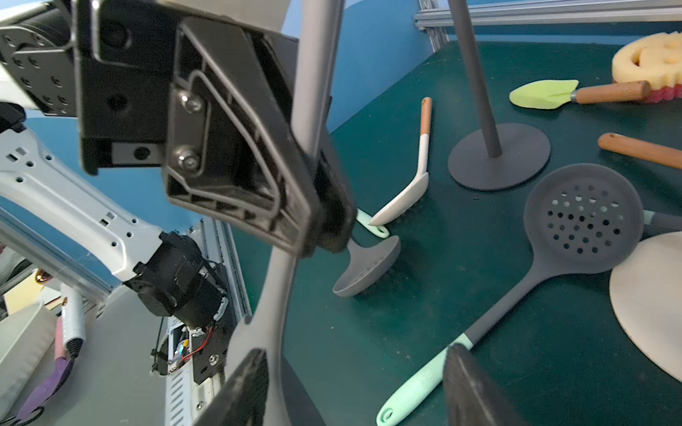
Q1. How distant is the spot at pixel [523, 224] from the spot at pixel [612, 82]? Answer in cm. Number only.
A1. 28.0

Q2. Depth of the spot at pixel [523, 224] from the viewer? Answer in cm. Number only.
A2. 38.1

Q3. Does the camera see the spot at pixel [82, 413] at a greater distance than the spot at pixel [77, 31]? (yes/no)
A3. yes

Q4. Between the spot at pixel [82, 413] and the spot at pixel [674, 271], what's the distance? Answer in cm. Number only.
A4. 76.6

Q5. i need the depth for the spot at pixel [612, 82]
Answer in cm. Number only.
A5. 45.5

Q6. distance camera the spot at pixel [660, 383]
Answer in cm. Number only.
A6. 24.4

